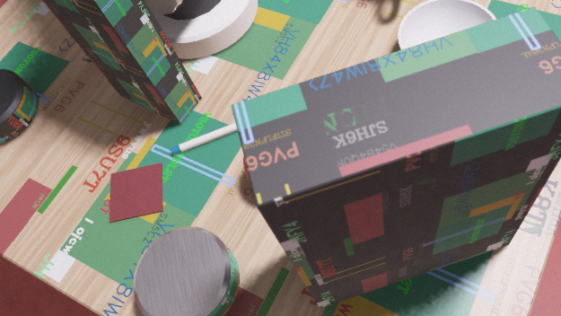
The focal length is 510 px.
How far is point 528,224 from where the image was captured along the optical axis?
1.398ft

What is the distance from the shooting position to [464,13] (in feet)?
1.698

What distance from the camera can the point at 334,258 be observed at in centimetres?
32.9

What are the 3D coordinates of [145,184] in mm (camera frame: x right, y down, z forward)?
(-133, 26, 519)

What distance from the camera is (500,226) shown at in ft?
1.209

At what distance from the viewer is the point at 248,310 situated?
1.451 ft

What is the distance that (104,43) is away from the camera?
463mm

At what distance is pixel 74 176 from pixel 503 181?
42.6 cm

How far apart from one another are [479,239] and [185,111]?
0.319 meters

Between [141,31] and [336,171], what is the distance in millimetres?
278

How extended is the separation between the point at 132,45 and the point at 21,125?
0.214 m

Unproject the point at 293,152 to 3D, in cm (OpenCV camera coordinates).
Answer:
(0.6, -0.3, 24.6)

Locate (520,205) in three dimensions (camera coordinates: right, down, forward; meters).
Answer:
(0.163, 0.032, 0.338)

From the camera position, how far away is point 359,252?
33.3 cm

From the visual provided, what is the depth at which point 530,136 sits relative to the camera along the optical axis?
0.249 m

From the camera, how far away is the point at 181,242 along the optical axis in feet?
1.461
